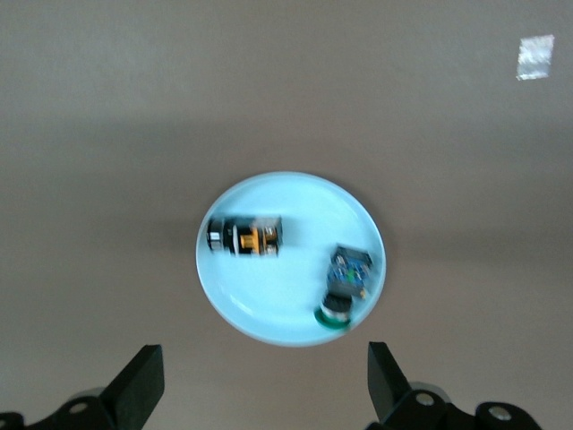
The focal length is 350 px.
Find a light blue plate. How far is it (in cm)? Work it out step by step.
Location: (267, 295)
Edges: (196, 259), (385, 259)
Apparent size = 385 - 196 = 189 px
True size ≈ 18.3 cm
Depth = focal length * true size / apparent size = 350 * 18.3 / 189 = 33.9 cm
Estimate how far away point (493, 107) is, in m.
0.291
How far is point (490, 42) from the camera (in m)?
0.275
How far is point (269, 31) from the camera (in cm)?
28.7
